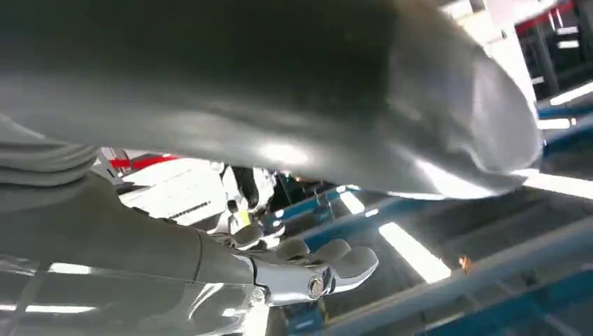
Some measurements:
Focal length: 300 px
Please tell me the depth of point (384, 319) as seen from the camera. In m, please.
2.23 meters
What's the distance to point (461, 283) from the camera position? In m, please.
2.18 meters
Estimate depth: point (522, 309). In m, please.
1.91 meters
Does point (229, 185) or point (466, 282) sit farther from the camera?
point (466, 282)
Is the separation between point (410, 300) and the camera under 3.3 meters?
yes
